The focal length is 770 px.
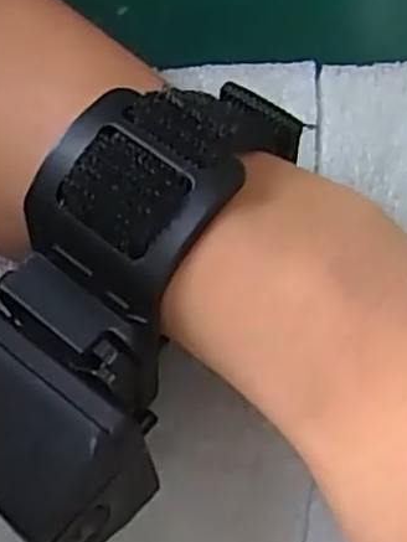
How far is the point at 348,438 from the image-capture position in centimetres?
12.8

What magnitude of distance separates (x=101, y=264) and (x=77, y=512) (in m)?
0.047

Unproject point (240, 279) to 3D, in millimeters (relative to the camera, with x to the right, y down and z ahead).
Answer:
(7, 1, 138)

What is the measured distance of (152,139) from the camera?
0.144m

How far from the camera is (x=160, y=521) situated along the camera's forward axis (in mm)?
179

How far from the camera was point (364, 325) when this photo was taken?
0.430 feet

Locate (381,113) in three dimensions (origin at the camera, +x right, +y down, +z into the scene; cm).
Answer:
(4.9, -4.4, 21.0)

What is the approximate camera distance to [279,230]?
0.466ft

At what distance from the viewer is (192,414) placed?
0.185 metres

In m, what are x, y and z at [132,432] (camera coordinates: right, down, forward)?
(-0.013, 0.030, 0.146)

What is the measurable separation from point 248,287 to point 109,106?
0.047 metres

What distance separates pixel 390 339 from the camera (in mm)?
130

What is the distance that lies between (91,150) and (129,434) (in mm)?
54

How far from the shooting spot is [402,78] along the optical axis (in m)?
0.215

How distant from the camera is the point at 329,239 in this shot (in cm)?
14.2
